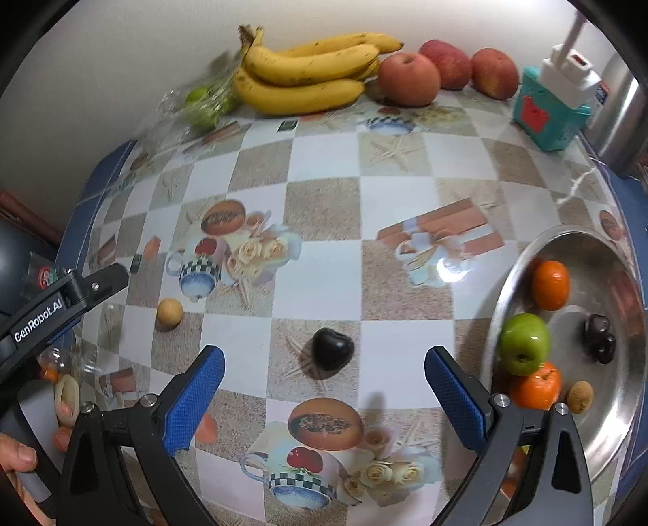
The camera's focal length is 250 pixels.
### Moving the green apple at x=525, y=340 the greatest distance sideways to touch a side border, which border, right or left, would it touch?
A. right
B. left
B

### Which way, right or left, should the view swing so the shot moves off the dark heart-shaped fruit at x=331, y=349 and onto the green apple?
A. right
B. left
A

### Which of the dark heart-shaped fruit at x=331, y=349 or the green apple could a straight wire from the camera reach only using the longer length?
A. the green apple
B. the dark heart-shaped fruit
B

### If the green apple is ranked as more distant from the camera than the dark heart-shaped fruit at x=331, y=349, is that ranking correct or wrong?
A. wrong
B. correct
A

